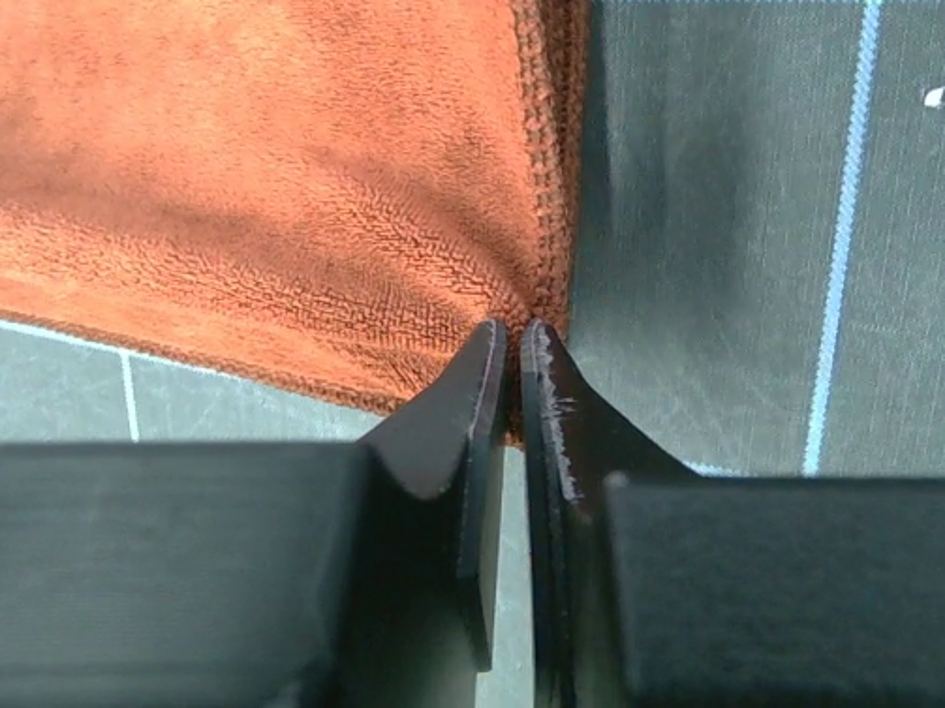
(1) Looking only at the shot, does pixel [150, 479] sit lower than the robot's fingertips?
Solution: Yes
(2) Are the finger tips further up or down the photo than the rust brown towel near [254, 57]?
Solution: Down
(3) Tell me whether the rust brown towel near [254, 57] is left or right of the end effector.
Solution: Left
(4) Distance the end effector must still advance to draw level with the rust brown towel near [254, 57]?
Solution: Approximately 74 mm
